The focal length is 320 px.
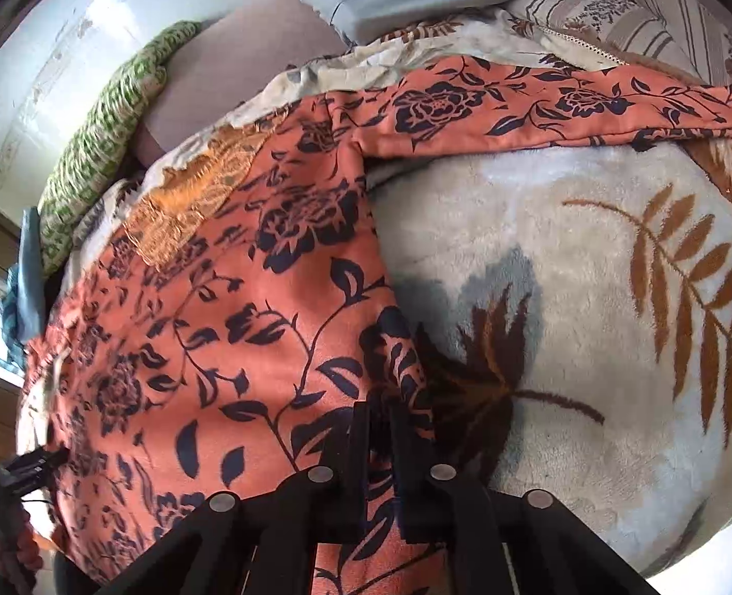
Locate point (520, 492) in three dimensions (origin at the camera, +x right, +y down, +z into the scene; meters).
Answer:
(0.061, 0.076, 0.098)

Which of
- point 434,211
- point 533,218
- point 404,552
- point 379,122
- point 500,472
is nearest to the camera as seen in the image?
point 404,552

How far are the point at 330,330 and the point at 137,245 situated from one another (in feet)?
1.13

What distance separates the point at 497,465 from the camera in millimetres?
107

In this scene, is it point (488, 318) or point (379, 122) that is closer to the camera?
point (488, 318)

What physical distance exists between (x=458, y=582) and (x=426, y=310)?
121 millimetres

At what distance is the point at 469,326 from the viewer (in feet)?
0.46

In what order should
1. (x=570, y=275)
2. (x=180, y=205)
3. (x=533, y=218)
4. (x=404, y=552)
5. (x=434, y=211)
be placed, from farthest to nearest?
(x=180, y=205) > (x=434, y=211) > (x=533, y=218) > (x=570, y=275) > (x=404, y=552)

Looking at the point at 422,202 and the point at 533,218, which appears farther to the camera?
the point at 422,202

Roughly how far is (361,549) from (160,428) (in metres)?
0.16

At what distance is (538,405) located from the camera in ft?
0.37

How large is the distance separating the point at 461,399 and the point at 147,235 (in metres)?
0.40

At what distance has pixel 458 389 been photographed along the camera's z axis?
0.421 feet

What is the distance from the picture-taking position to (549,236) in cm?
14.0

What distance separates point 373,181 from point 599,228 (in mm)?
148

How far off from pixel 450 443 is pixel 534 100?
25.0 centimetres

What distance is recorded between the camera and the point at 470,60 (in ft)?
0.77

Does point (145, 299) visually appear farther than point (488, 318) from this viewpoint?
Yes

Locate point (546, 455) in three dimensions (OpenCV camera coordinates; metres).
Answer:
(0.072, 0.061, 0.101)

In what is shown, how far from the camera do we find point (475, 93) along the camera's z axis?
21.7 cm

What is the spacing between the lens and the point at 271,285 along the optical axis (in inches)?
6.99

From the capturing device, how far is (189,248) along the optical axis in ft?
0.85

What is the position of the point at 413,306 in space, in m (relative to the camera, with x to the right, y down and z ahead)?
(0.023, 0.004, 0.155)
